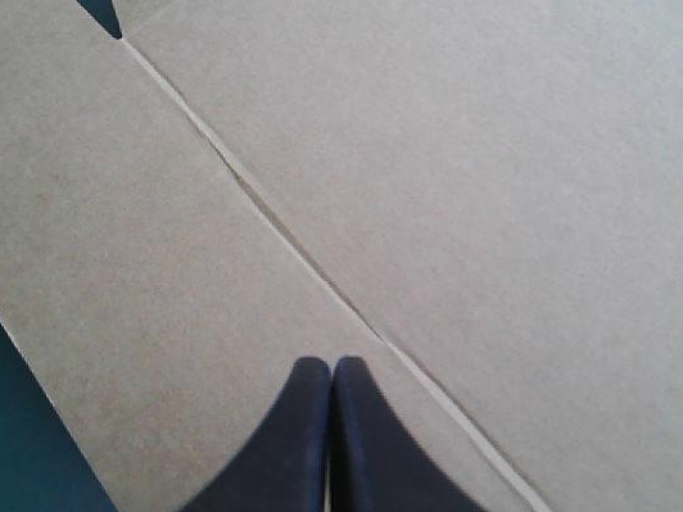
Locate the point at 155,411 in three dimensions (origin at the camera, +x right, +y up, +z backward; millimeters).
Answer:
(-52, -44, -179)

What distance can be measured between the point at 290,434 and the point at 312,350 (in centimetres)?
9.9

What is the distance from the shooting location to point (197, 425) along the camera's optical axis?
179 mm

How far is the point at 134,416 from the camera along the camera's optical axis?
0.18 meters

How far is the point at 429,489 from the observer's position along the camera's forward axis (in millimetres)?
78

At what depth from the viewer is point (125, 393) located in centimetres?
18.1

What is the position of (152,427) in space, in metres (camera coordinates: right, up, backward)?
(-0.053, -0.048, -0.179)

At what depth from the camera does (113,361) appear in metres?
0.18

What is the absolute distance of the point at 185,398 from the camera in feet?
0.59

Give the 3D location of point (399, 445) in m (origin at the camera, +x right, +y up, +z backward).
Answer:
(0.008, -0.026, -0.089)

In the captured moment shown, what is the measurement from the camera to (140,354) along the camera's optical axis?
183 mm

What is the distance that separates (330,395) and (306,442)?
1.5 cm

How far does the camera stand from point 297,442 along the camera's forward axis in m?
0.09

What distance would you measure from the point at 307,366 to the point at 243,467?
34 millimetres

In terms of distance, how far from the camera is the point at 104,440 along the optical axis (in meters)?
0.18
